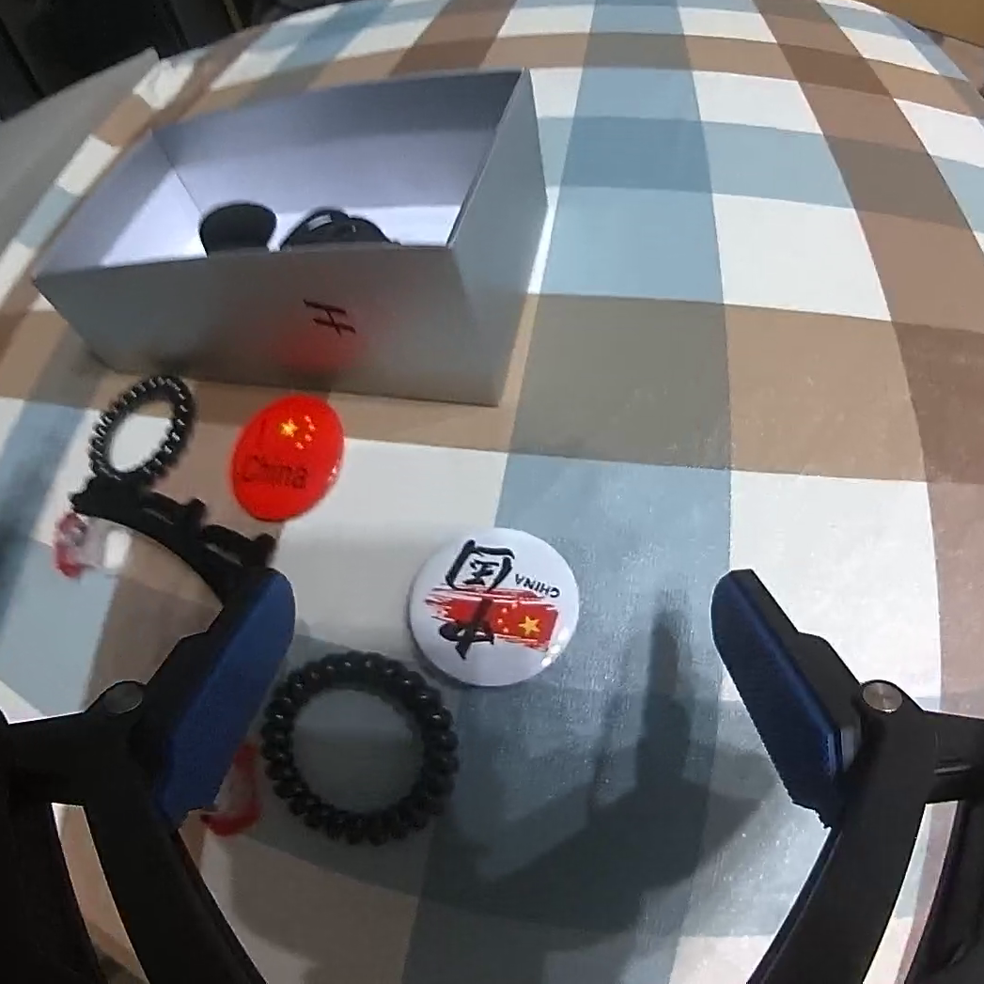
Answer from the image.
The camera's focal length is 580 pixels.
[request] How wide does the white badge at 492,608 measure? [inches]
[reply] About 1.7 inches.
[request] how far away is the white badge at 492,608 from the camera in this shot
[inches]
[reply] About 5.4 inches.
